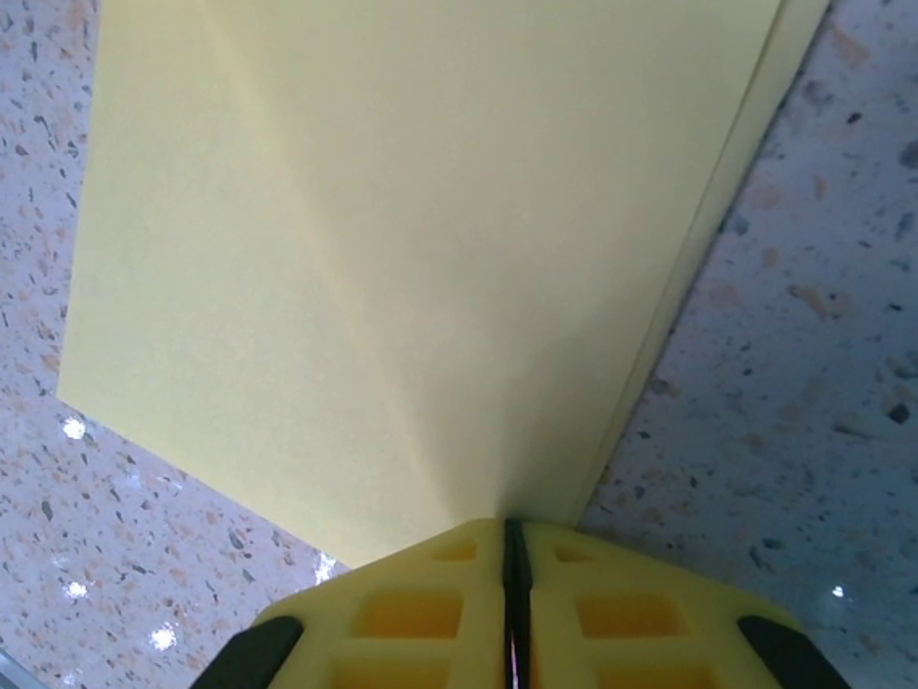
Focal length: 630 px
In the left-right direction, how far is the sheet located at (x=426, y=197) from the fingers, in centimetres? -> Looks like 1.2 centimetres left.
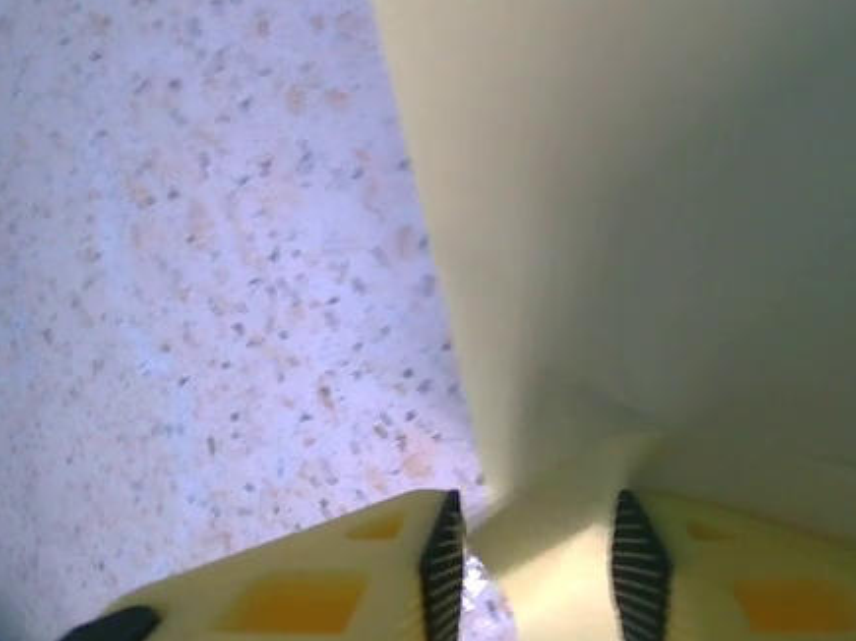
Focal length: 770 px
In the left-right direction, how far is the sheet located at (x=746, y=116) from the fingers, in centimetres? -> Looks like 1.8 centimetres right.
